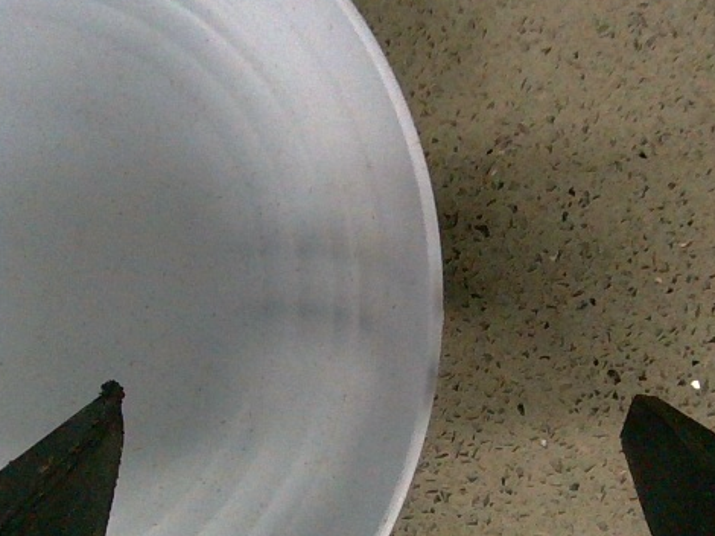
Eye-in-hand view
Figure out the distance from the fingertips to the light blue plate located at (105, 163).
9.1 centimeters.
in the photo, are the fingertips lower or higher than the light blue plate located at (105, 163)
Lower.
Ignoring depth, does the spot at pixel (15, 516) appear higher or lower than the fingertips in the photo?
Lower.
